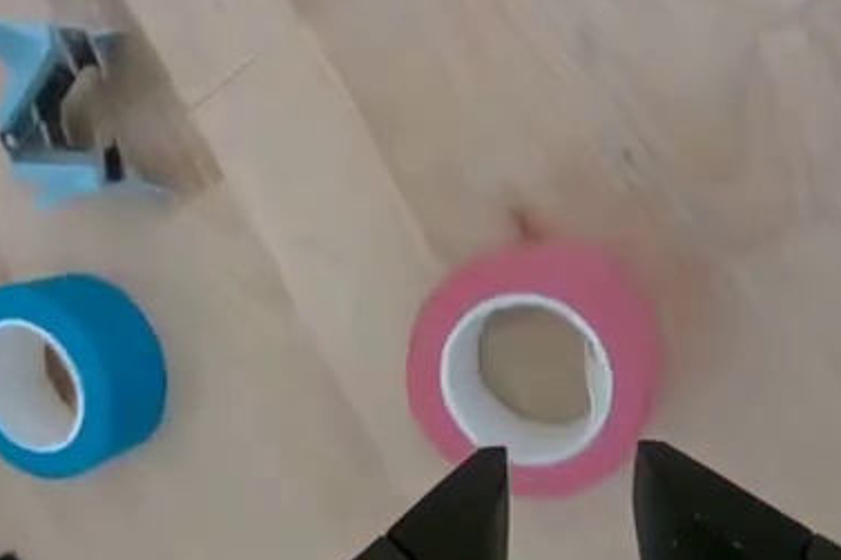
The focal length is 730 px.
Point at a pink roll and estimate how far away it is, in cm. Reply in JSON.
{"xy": [556, 277], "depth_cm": 16.6}
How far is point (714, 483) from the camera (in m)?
0.09
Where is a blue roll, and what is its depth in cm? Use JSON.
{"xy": [76, 320], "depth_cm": 21.0}
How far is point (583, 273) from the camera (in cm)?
16.8
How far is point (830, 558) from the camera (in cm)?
6.8
